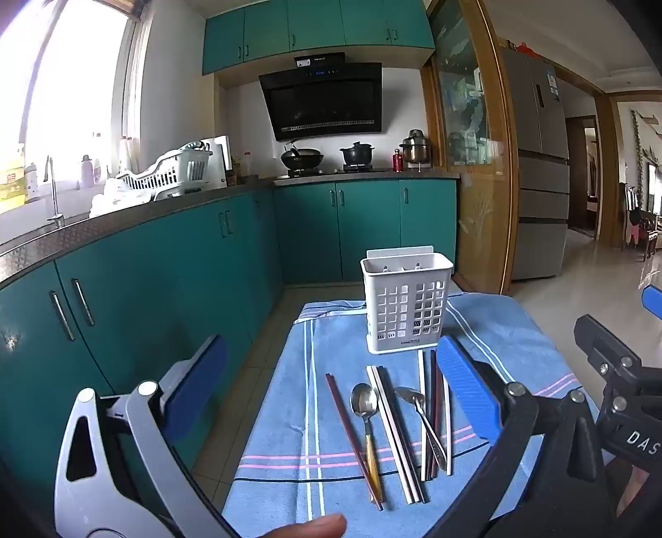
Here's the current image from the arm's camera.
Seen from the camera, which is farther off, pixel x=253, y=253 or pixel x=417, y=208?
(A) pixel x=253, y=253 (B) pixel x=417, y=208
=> (B)
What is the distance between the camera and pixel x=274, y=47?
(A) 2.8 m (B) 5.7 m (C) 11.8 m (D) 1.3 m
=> (D)
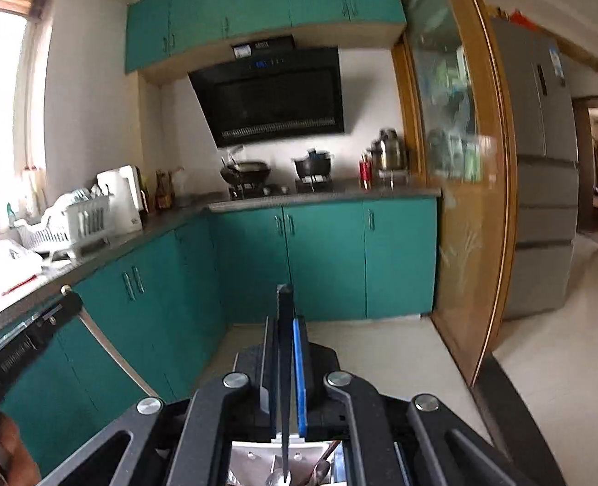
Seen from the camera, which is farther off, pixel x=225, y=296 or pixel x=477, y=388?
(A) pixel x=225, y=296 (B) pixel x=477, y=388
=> (A)
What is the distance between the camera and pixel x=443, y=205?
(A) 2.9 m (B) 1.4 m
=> (B)
